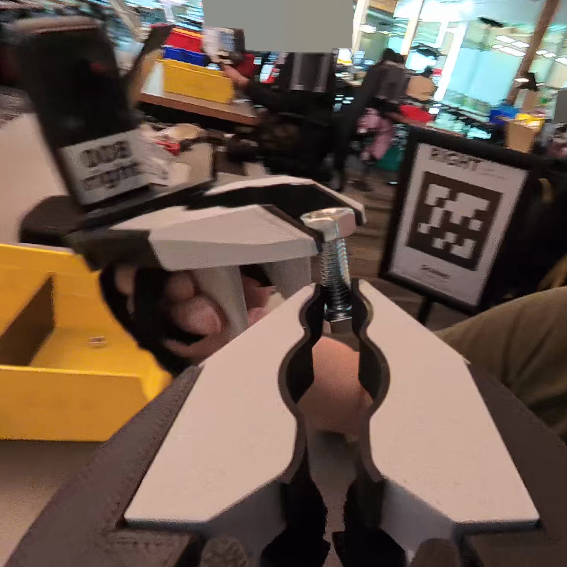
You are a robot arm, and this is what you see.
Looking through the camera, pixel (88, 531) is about 0.064 m away.
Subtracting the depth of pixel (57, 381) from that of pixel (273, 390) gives -0.295 m.
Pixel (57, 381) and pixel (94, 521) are 0.359 m apart.
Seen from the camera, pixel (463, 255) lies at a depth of 0.762 m.
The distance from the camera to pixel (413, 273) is 0.844 m.
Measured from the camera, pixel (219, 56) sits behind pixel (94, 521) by 2.357 m.
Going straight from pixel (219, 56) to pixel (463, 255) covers 2.108 m.
